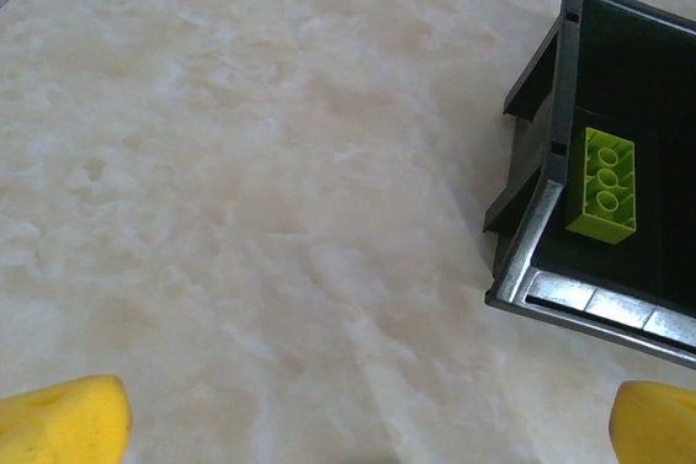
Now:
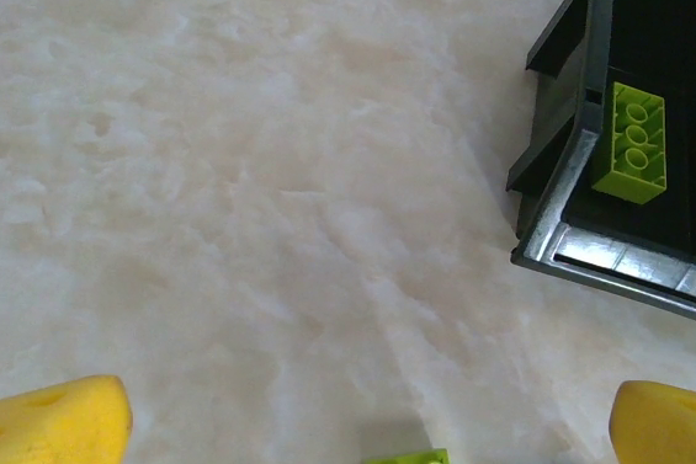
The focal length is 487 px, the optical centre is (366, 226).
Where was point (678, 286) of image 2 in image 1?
[645, 326]
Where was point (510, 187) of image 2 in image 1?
[487, 228]
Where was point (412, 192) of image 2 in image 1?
[392, 234]
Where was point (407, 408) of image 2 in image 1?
[384, 446]
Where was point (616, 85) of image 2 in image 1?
[588, 130]
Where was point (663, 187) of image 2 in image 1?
[632, 229]
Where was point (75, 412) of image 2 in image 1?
on the gripper
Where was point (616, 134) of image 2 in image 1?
[588, 177]
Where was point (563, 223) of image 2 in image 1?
[533, 267]
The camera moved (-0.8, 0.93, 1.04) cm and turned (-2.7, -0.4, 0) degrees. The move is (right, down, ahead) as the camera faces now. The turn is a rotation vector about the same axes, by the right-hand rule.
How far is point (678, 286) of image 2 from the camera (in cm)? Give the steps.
Match in image 1: (645, 326)
Lens distortion: small
With the camera's turn undone = (645, 326) rotated by (2.7, 0.4, 0) degrees = (647, 303)
Disparity in x = 647 − 678 = -31 px
Pixels from centre = 647 − 366 = 281 px
Depth = (focal length × move right − pixels from centre × move ahead) ÷ disparity = (487 × (-0.8) − 281 × 1.04) ÷ (-31) = (-389.6 − 292.24) ÷ (-31) = -681.84 ÷ (-31) = 22.0 cm
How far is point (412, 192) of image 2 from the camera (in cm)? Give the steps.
Match in image 1: (392, 234)
Lens distortion: small
With the camera's turn undone = (392, 234) rotated by (2.7, 0.4, 0) degrees = (395, 211)
Disparity in y = 211 − 192 = 19 px
Pixels from centre = 211 − 226 = -15 px
Depth = (focal length × move down − pixels from centre × move ahead) ÷ disparity = (487 × 0.93 − (-15) × 1.04) ÷ 19 = (452.91 − (-15.6)) ÷ 19 = 468.51 ÷ 19 = 24.7 cm
